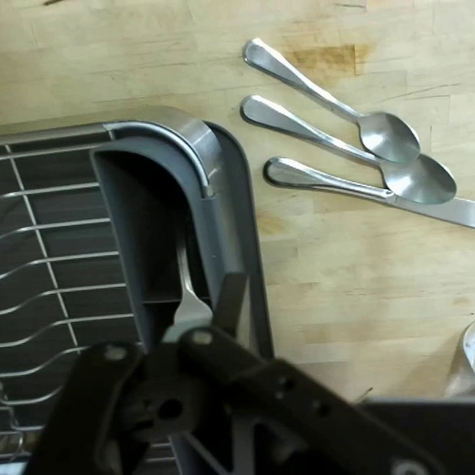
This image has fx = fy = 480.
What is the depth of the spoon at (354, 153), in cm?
41.3
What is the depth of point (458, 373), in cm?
49.9
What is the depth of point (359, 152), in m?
0.413
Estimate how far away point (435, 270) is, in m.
0.458
